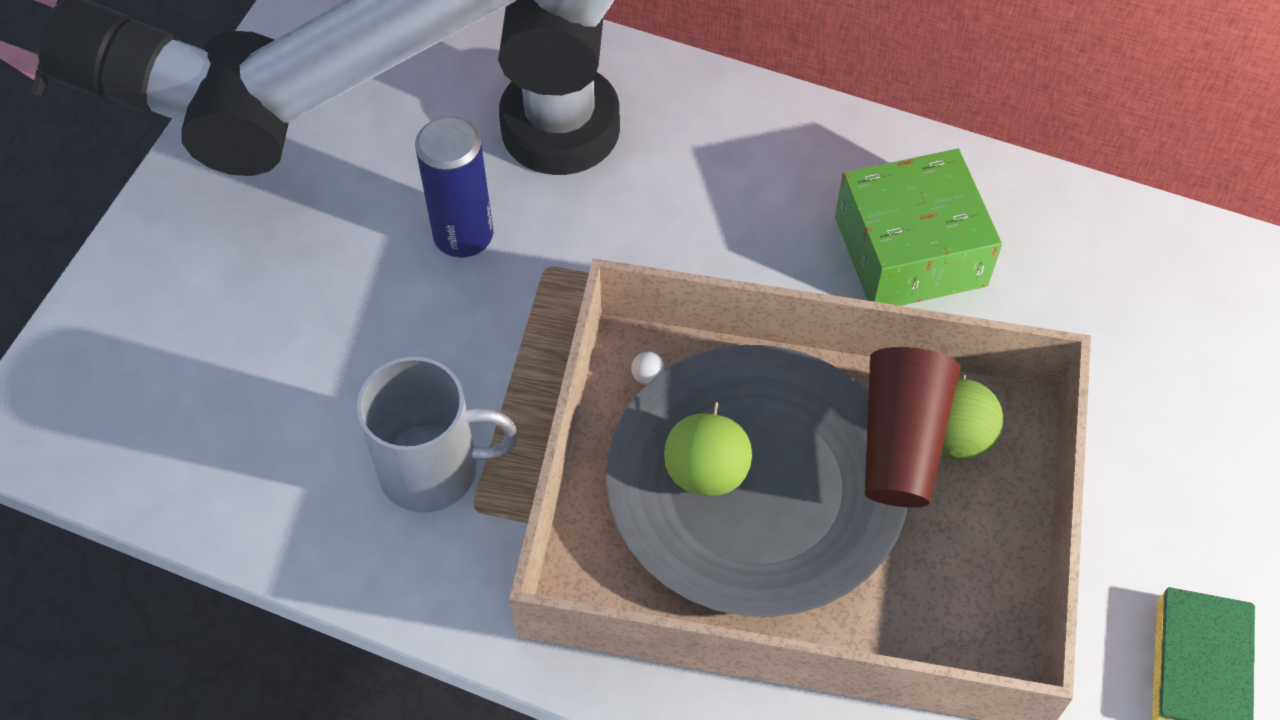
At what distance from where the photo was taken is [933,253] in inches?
51.24

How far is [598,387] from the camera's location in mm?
1307

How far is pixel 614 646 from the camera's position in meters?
1.18

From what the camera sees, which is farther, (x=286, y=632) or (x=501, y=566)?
(x=286, y=632)

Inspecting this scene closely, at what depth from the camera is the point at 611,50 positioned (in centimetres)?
150.0

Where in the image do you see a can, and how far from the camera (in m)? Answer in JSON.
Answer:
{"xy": [455, 186], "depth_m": 1.287}

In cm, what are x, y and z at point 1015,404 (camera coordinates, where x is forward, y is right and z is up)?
(129.8, 30.7, -3.6)

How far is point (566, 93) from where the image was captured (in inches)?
52.64

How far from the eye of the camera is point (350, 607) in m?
1.21

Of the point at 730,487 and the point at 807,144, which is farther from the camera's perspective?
the point at 807,144

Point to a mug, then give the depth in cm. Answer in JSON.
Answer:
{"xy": [418, 417], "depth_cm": 127.5}

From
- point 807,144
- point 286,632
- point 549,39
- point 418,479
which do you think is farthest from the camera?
point 286,632

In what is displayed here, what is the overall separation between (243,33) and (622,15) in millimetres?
510

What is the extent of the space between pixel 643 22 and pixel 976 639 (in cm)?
81.3

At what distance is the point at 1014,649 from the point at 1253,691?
6.72 inches

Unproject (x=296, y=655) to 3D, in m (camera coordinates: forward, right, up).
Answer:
(2.185, -0.473, -0.407)

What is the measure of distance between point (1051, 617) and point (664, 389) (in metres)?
0.35

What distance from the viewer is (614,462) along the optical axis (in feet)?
4.09

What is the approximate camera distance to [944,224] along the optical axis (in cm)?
131.6
